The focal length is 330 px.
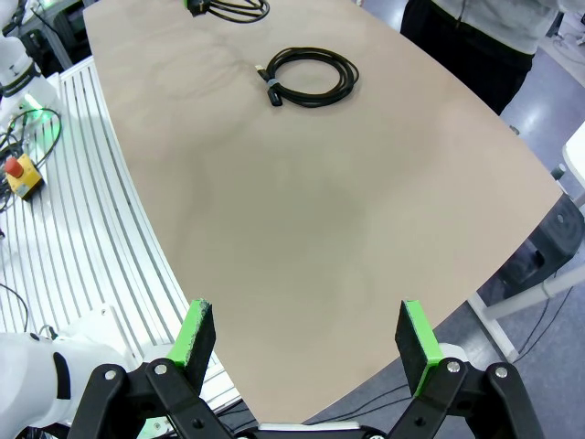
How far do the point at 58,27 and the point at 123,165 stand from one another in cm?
173.3

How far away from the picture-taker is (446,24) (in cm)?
63.2

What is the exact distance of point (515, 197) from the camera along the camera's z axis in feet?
1.431

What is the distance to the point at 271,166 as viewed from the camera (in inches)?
17.72

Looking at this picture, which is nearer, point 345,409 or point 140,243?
point 140,243

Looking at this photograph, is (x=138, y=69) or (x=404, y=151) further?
(x=138, y=69)

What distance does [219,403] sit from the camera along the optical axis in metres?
0.454

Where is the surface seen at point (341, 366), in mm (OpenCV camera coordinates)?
(51, 154, 344)

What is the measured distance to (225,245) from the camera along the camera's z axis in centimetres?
40.3

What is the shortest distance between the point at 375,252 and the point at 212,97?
35.9 centimetres

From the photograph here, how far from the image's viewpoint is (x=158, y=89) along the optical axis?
0.524 meters

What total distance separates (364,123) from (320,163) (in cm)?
10.7

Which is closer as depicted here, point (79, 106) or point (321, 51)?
point (321, 51)

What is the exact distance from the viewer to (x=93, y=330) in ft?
1.566

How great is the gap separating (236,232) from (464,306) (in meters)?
1.198

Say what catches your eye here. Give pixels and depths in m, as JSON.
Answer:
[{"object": "white ribbed rail", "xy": [82, 238], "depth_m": 0.562}]

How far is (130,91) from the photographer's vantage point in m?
0.526

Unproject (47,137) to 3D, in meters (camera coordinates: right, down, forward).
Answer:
(-0.654, -0.239, 0.678)
